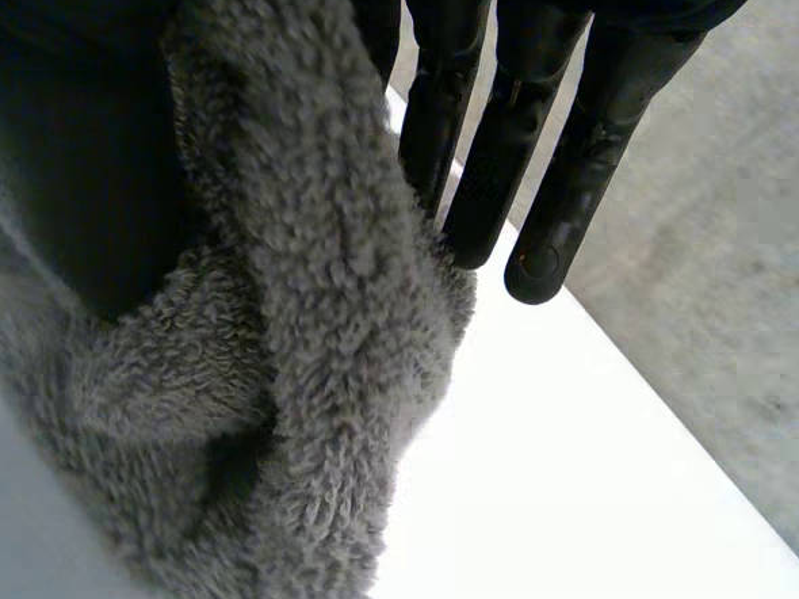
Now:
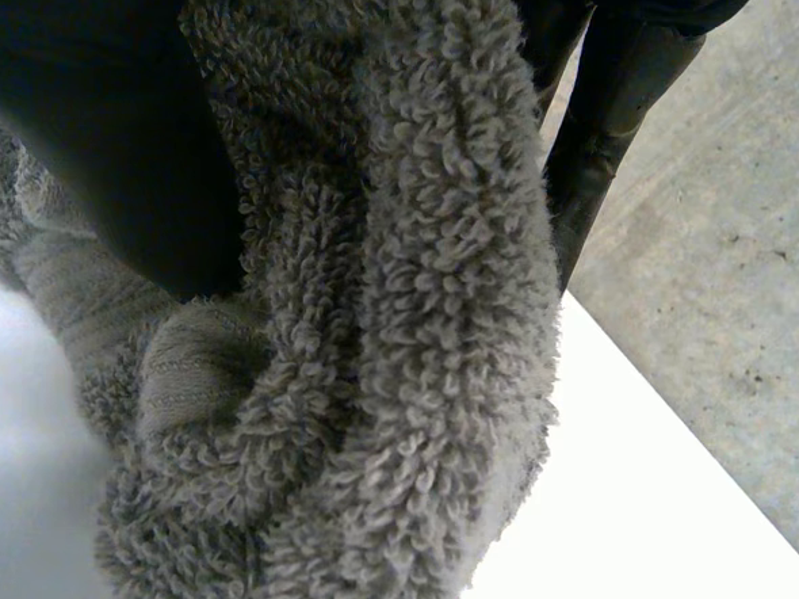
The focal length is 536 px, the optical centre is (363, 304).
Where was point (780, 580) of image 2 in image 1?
out of view
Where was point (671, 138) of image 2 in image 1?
[693, 163]
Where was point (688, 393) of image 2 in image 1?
[708, 418]
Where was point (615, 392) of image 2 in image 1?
[651, 430]
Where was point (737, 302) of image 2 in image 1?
[759, 331]
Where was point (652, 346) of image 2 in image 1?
[672, 372]
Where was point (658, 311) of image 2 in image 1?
[679, 337]
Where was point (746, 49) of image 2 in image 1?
[773, 76]
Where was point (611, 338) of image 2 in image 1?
[630, 361]
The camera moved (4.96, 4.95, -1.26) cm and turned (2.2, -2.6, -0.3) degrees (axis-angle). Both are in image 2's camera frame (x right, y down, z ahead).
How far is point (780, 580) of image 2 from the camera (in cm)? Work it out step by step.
In image 1: out of view, so can't triangulate
Depth by eye ≈ 37.0 cm
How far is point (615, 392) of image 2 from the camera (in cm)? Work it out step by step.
In image 1: (651, 430)
Lens distortion: small
Corrected for the turn = (651, 430) rotated by (-2.2, 2.6, 0.3) degrees = (686, 457)
Parallax in x = 686 − 615 = 71 px
Pixels from centre = 686 − 363 = 323 px
Depth = (focal length × move right − pixels from centre × move ahead) / parallax = (536 × 4.96 − 323 × (-1.26)) / 71 = (2658.56 − (-406.98)) / 71 = 3065.54 / 71 = 43.2 cm
